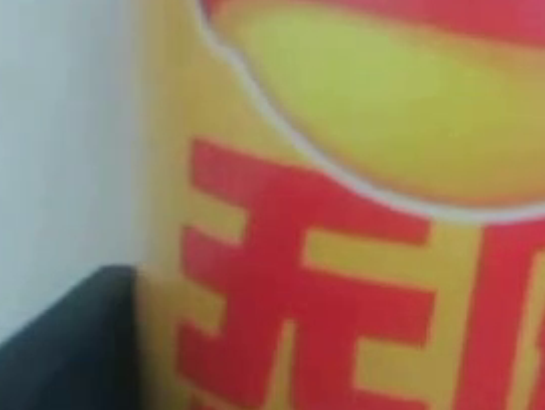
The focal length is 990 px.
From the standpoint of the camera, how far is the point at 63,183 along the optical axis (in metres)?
0.17

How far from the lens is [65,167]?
0.17 m

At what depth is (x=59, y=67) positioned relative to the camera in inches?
6.32

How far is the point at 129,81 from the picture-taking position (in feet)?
0.53

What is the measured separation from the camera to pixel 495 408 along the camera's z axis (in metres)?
0.09

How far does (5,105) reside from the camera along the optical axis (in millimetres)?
164

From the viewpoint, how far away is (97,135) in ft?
0.54

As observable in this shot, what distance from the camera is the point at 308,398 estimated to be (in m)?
0.10
